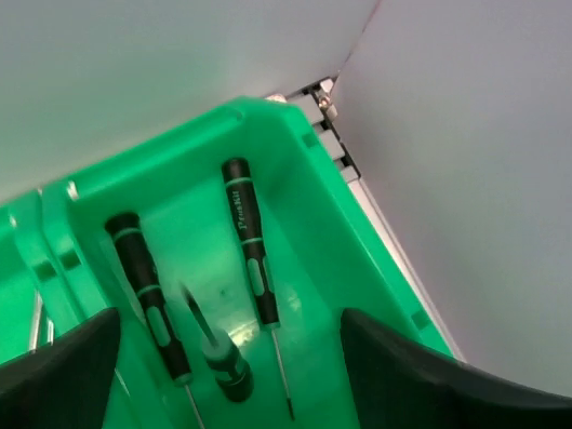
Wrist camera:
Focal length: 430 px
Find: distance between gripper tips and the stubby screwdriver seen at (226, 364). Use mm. 71 millimetres
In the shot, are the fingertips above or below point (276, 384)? above
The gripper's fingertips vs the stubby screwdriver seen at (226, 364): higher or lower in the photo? higher
